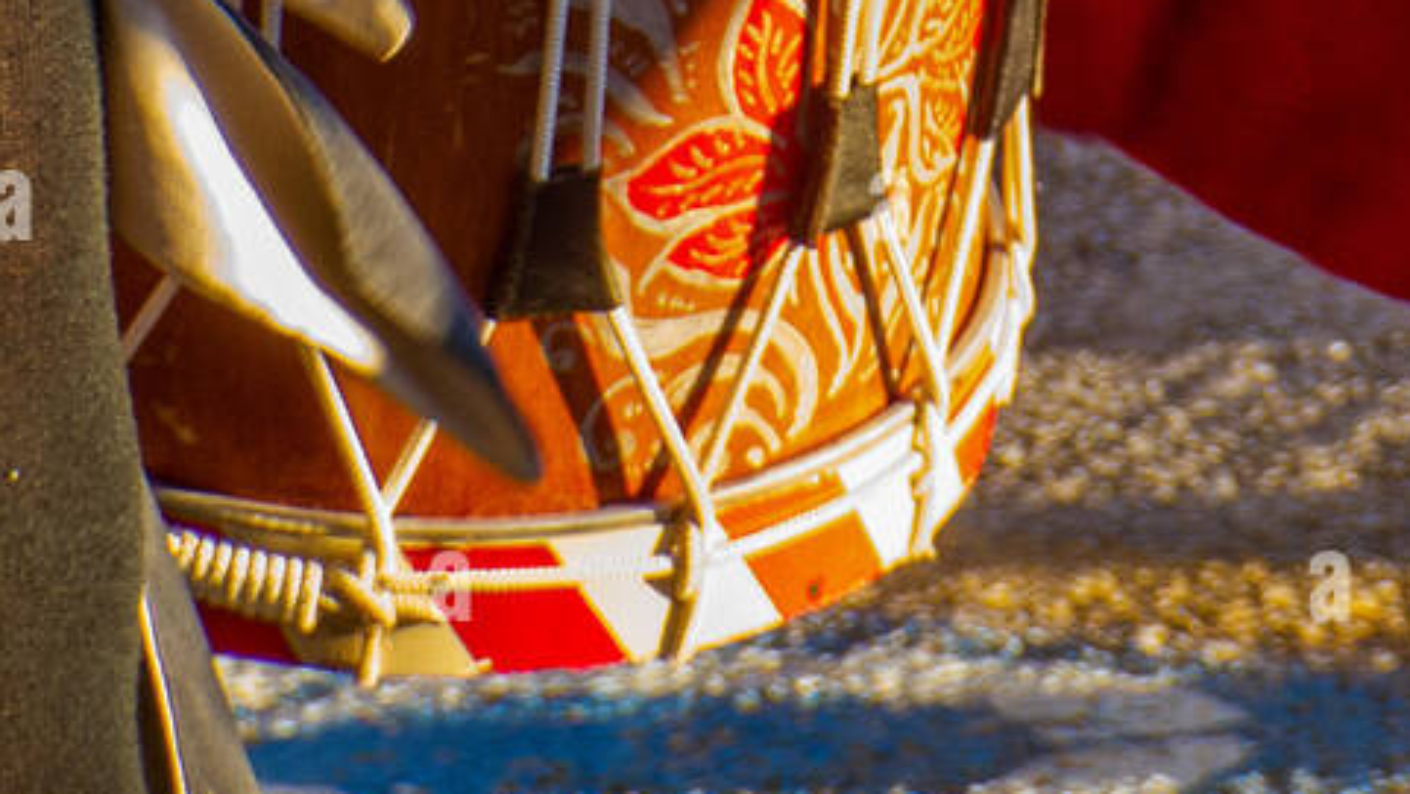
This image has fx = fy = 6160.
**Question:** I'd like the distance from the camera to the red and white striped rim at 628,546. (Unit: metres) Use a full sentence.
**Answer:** From where the picture was taken, the red and white striped rim at 628,546 is about 1.77 meters away.

